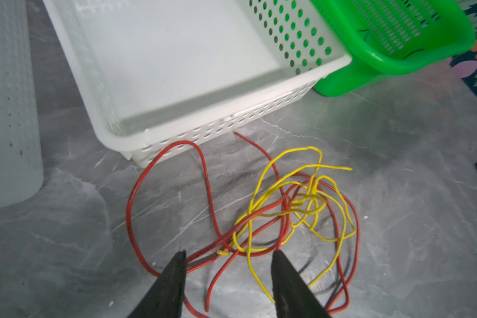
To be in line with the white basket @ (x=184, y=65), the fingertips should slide 6.4 cm left.
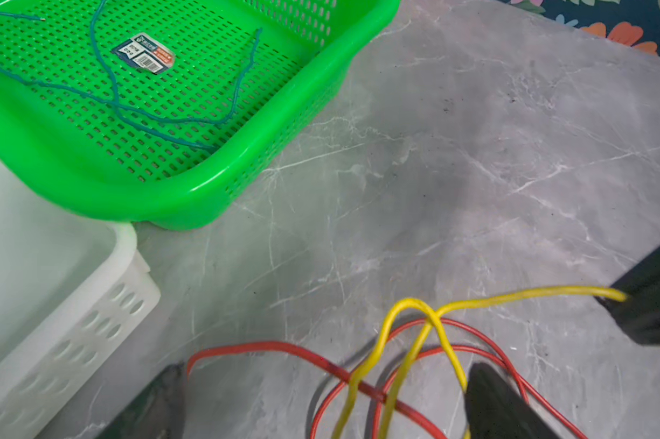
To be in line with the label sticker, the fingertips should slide 17.8 cm left.
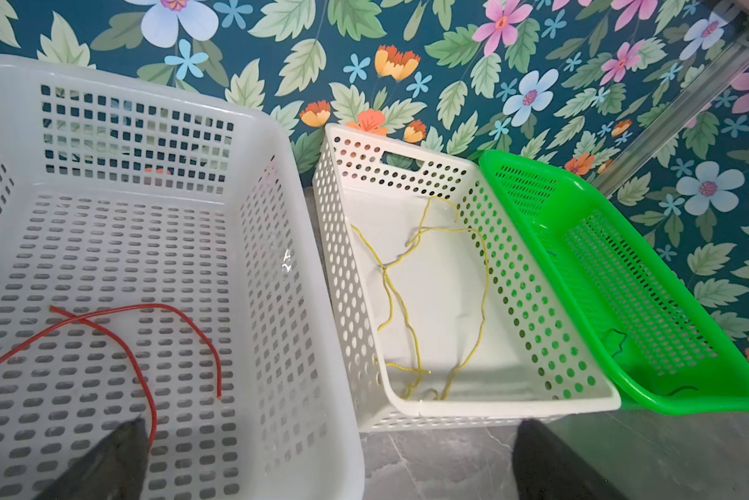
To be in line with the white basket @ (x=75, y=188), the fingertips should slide 25.8 cm left.
